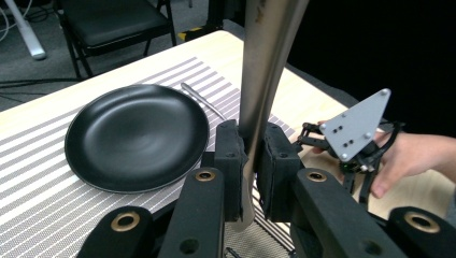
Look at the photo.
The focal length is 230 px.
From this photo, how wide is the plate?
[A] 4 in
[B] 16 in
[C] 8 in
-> C
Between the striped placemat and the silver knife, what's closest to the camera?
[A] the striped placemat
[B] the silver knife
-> A
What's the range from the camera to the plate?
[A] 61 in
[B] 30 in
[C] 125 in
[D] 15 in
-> D
